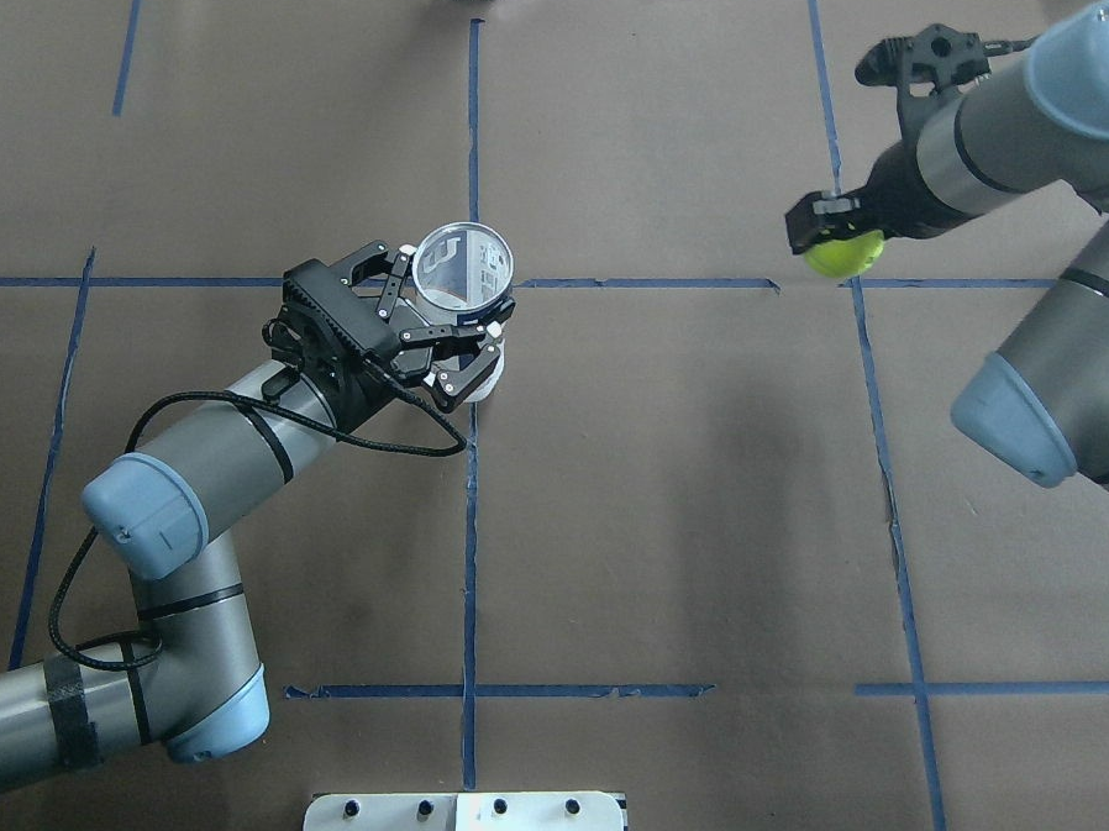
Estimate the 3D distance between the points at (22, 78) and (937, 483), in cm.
106.9
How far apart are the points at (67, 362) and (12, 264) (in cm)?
13.4
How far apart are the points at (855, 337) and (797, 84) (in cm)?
31.6
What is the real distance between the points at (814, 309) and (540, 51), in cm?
42.9
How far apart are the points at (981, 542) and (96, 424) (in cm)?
84.7
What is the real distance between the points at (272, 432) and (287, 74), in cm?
58.7
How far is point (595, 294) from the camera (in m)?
0.893
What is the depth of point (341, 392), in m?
0.562
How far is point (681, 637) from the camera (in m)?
0.774
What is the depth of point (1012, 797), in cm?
73.2
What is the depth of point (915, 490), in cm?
82.3
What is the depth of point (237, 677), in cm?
61.0
